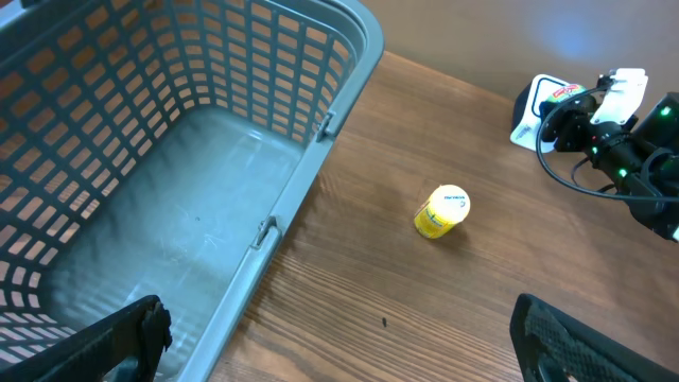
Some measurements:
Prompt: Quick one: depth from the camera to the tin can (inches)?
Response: about 19.2 in

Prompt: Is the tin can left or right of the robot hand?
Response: right

